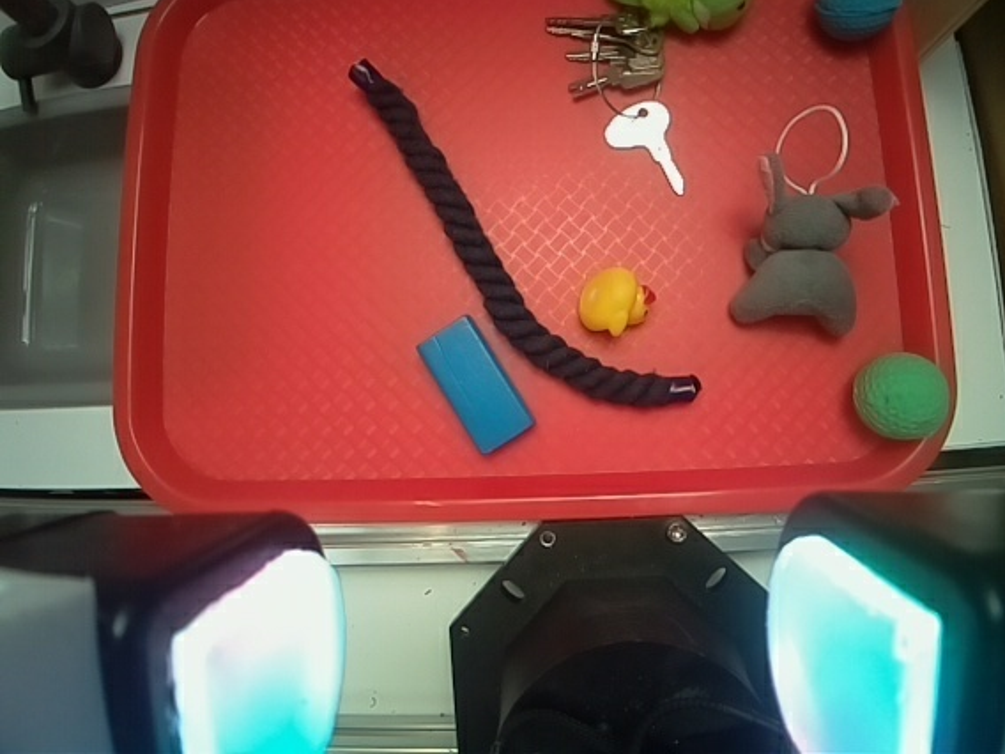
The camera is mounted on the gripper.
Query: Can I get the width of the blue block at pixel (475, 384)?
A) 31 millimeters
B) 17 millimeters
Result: A
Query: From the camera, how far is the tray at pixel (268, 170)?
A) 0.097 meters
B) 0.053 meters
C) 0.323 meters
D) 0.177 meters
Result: C
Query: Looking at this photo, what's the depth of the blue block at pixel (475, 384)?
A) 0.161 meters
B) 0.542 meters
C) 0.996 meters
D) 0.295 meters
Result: D
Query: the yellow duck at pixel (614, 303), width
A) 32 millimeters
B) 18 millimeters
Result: A
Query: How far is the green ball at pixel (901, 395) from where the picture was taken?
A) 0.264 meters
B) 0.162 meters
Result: A
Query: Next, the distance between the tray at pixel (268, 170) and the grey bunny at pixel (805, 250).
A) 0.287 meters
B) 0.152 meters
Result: A
